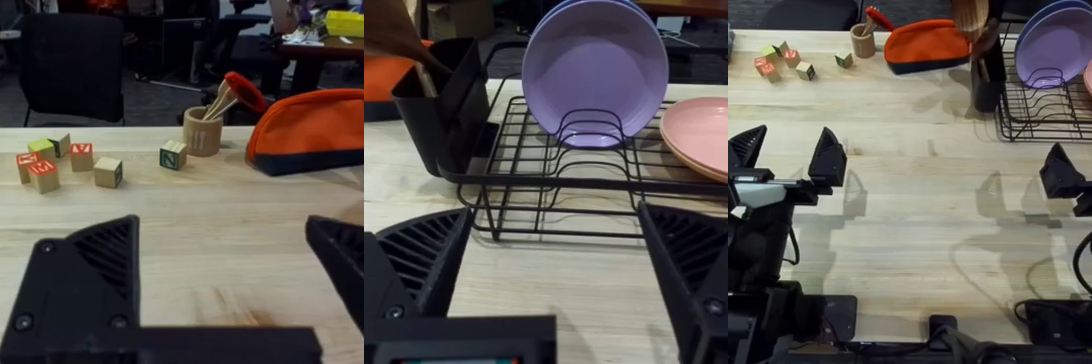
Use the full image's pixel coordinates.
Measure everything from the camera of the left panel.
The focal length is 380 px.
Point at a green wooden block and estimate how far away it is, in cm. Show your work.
Position in the image: (172, 157)
Edge pixels: (173, 141), (173, 169)
Size in the image = 169 - 141 = 28 px
Actual size ~ 4.1 cm
Depth = focal length * actual size / size in the image = 380 * 4.1 / 28 = 55.6 cm
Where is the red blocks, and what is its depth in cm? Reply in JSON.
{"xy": [34, 165], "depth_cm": 50.7}
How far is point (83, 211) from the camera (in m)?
0.475
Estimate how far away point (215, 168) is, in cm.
55.6
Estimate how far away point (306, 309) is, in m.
0.353
